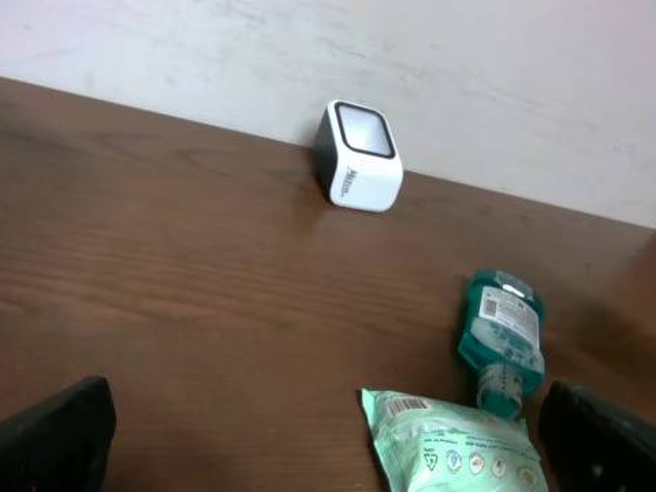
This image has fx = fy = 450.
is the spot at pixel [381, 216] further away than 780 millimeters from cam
No
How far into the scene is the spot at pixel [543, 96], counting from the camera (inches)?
26.6 inches
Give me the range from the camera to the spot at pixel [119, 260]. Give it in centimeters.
32.9 centimeters
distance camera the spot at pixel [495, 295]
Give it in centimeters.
41.3 centimeters
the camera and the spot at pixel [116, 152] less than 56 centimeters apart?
Yes
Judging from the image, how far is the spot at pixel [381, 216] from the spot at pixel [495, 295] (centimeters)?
17.7 centimeters
